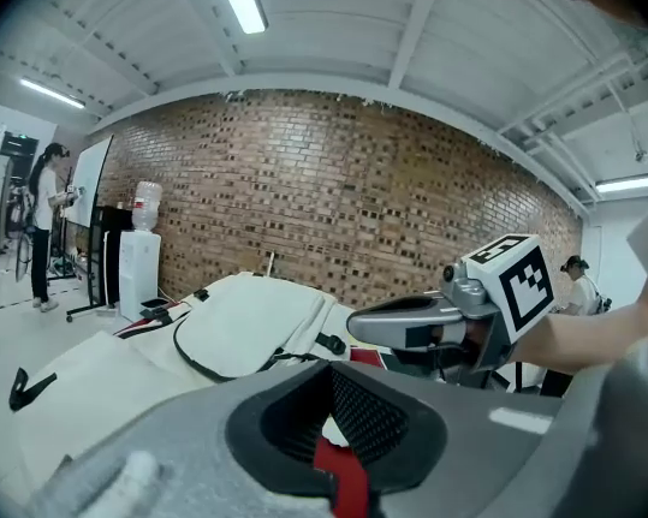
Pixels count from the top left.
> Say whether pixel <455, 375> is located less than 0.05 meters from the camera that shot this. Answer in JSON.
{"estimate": false}
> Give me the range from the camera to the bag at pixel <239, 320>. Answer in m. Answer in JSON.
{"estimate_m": 0.32}
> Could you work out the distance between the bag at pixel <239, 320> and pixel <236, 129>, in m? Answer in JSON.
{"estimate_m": 1.82}
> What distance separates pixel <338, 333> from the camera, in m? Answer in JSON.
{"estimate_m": 0.33}
